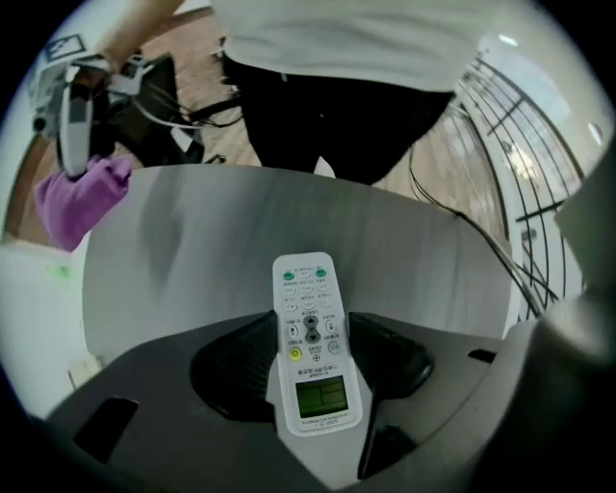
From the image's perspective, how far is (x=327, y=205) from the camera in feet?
0.486

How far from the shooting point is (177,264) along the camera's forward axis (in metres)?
0.147

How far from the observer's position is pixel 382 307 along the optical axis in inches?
4.85

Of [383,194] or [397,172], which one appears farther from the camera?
[397,172]

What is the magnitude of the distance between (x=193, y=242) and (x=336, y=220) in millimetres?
171

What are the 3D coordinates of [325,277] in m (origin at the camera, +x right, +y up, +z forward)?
(0.011, -0.024, 0.104)

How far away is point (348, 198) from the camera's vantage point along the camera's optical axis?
14.8cm

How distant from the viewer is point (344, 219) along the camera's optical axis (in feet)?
0.471

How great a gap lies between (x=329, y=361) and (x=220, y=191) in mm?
211

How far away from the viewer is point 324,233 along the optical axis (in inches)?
5.58

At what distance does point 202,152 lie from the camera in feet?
2.254

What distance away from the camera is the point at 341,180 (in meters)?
0.154

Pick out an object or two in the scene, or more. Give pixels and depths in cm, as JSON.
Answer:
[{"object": "white remote control", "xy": [314, 337], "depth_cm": 8.4}]

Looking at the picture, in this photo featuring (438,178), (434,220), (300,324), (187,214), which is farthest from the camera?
(438,178)

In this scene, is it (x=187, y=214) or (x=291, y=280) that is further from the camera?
(x=187, y=214)

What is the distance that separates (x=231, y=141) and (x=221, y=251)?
5.652 feet

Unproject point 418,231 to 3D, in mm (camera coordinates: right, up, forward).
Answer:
(115, 15, 135)

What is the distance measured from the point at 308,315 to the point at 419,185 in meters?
1.357
